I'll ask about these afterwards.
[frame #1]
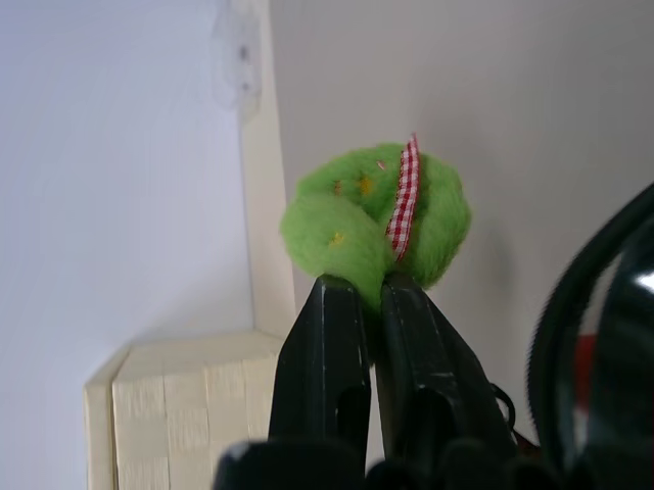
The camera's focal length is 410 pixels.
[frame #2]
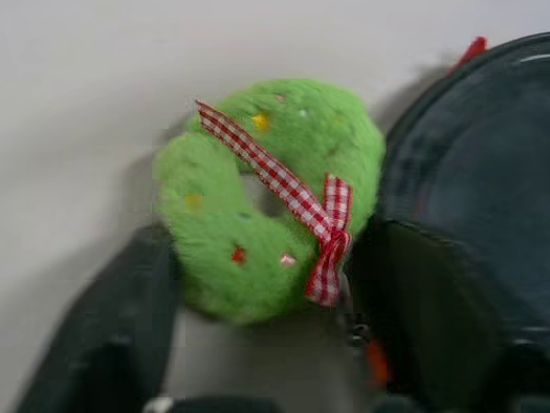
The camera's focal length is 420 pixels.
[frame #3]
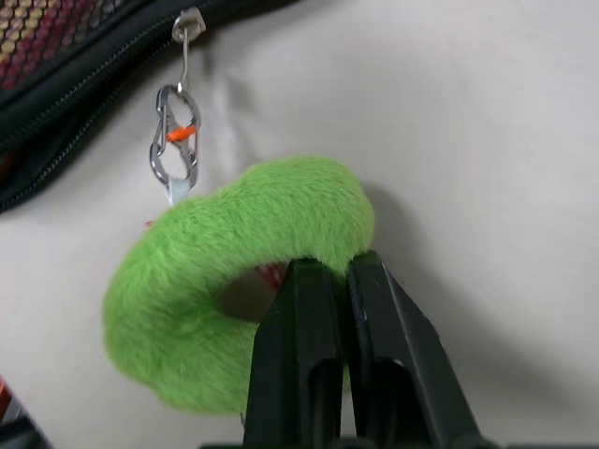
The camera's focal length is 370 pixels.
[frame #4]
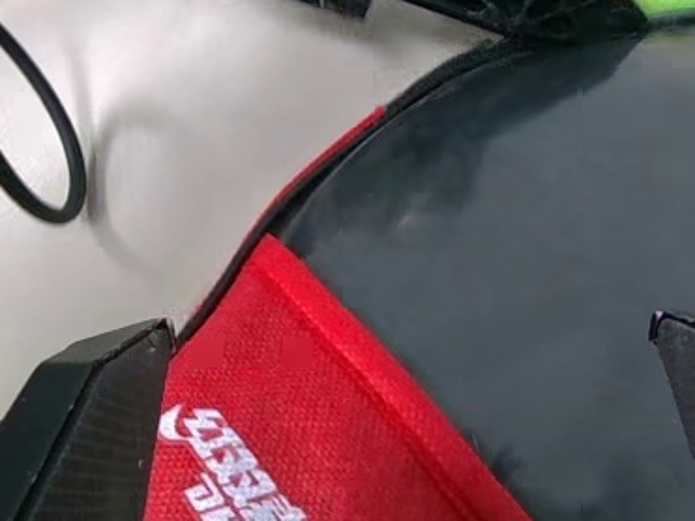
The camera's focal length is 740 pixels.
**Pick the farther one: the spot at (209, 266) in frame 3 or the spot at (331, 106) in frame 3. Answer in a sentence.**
The spot at (331, 106) in frame 3 lies farther out.

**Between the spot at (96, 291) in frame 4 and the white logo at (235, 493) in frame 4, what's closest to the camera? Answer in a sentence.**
I'd say the white logo at (235, 493) in frame 4.

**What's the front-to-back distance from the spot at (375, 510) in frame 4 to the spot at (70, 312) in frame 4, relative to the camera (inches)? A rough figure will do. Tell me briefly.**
3 inches, approximately.

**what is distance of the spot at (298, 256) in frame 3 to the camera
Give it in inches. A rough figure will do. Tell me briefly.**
3 inches or so.

